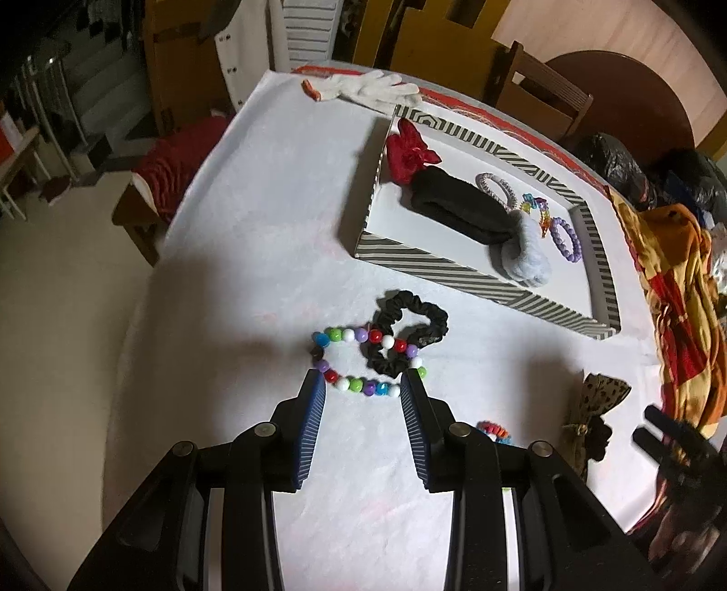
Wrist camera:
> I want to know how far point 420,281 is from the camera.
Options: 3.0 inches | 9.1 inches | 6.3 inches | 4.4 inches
9.1 inches
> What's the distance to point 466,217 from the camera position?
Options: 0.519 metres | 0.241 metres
0.241 metres
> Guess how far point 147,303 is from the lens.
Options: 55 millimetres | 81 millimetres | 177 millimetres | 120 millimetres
177 millimetres
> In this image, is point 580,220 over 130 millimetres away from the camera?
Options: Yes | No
Yes
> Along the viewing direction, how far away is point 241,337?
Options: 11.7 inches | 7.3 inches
7.3 inches
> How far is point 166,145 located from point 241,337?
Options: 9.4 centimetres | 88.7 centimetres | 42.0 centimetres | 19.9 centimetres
88.7 centimetres
